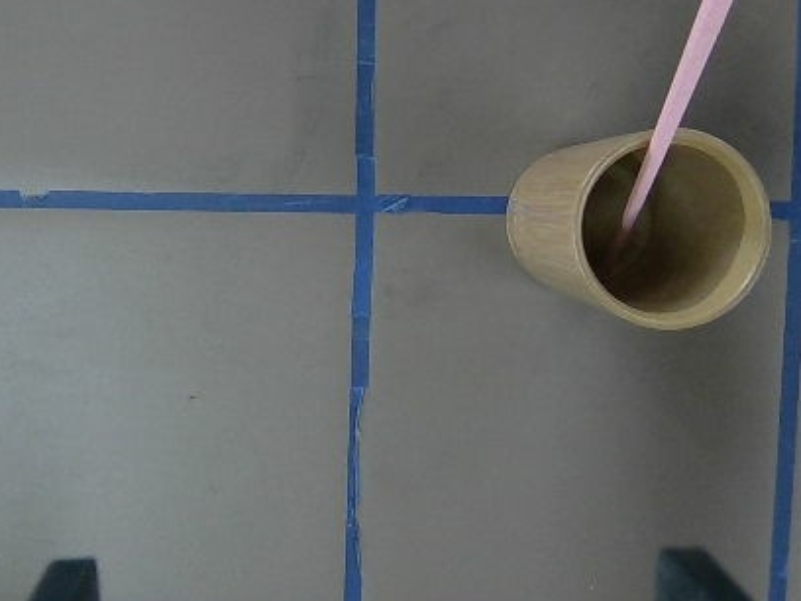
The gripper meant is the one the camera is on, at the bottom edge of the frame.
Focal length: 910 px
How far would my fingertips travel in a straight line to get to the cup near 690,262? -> Approximately 0.318 m.
